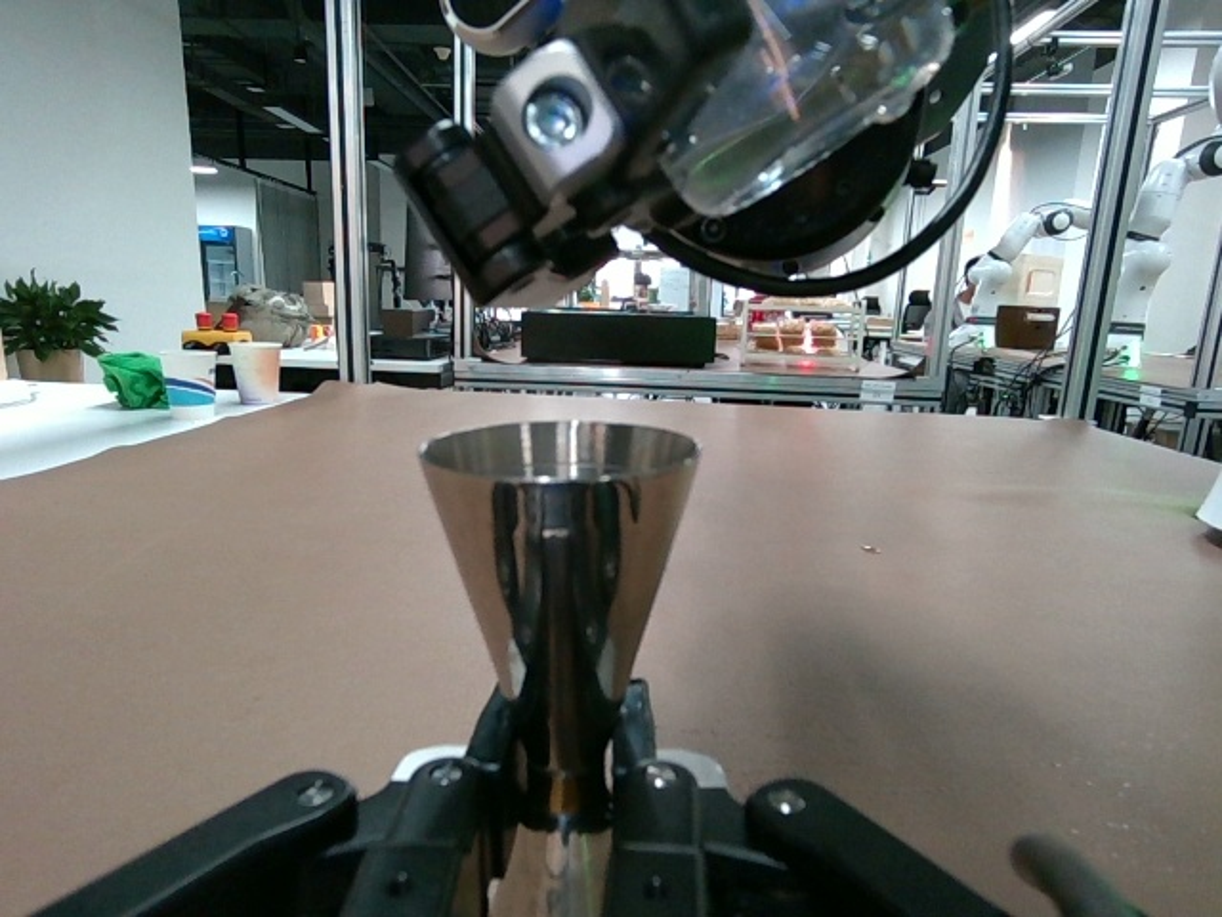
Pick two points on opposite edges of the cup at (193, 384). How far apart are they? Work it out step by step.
Actual size: about 5.9 cm
Edge pixels: (167, 384), (214, 384)
Size in the image = 214 - 167 = 47 px
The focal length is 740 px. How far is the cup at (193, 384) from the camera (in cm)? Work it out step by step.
Distance from the camera = focal length * actual size / size in the image = 740 * 5.9 / 47 = 92.9 cm
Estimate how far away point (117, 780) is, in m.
0.242
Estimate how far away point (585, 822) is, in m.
0.125
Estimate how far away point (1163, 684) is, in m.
0.331
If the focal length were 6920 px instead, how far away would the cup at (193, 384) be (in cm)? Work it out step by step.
Distance from the camera = focal length * actual size / size in the image = 6920 * 5.9 / 47 = 868.7 cm
